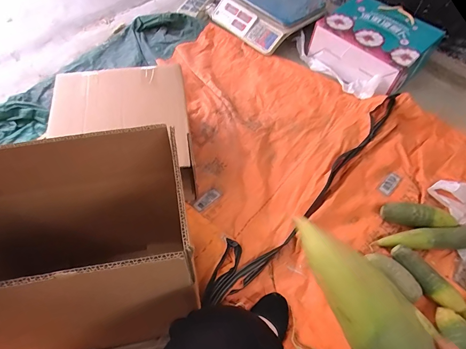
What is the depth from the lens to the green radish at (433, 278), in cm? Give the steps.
Edges: (393, 247), (465, 316)
Actual size across the line of sight ≈ 24.2 cm
Size in pixels = √((465 - 393)² + (316 - 247)²) = 100 px
Focal length ≈ 310 px
Depth = focal length · actual size / size in pixels = 310 · 24.2 / 100 = 75.0 cm
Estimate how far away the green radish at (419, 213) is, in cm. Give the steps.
Edges: (380, 215), (451, 215)
Actual size across the line of sight ≈ 19.1 cm
Size in pixels = 451 - 380 = 71 px
Depth = focal length · actual size / size in pixels = 310 · 19.1 / 71 = 83.4 cm
